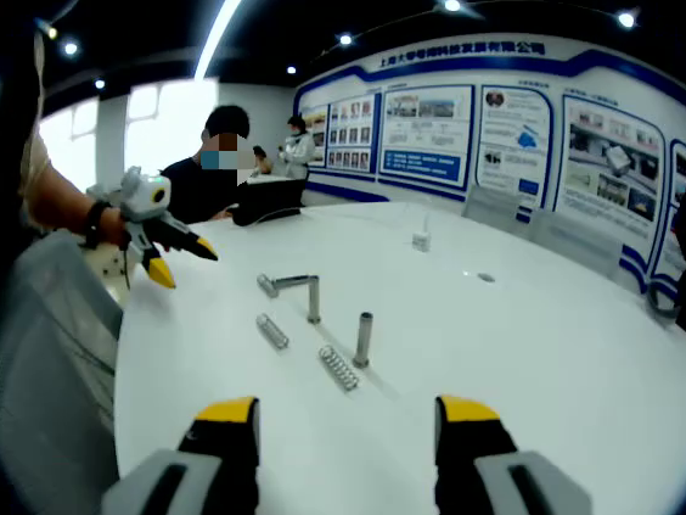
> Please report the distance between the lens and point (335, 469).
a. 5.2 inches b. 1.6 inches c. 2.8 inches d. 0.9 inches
a
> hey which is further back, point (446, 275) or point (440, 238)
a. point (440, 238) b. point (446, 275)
a
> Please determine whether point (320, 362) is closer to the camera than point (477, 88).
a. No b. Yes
b
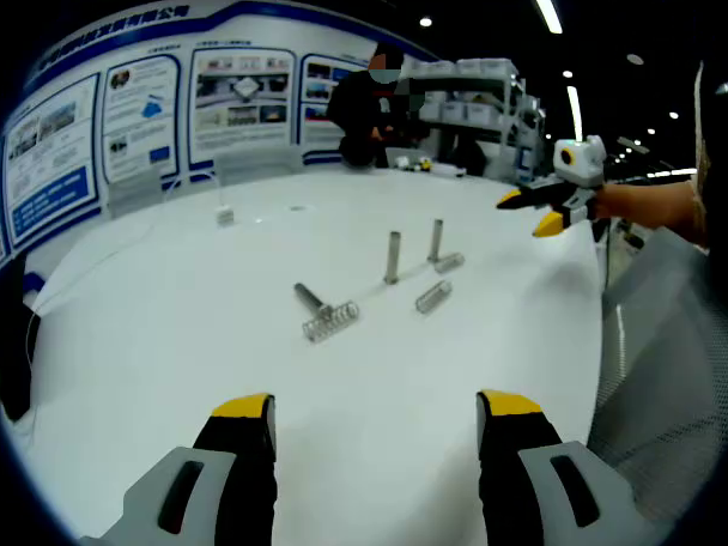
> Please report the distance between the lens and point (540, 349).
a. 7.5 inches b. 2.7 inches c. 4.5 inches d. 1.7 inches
a
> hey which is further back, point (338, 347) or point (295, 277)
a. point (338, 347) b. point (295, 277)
b
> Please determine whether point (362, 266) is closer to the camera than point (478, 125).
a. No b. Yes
b
